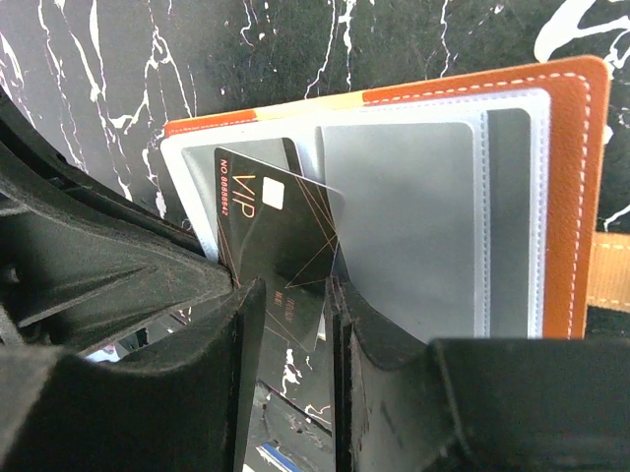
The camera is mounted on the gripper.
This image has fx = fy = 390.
Length of the straight line joining pixel x=211, y=123 and pixel x=309, y=42? Use cm. -> 4.9
Depth-wise, how much farther is pixel x=605, y=88 than pixel x=405, y=383? Use cm. -> 3.6
Verify: pixel x=295, y=313 has smaller depth from the camera than pixel x=211, y=123. Write 1 for yes and 0 for no. -> 0
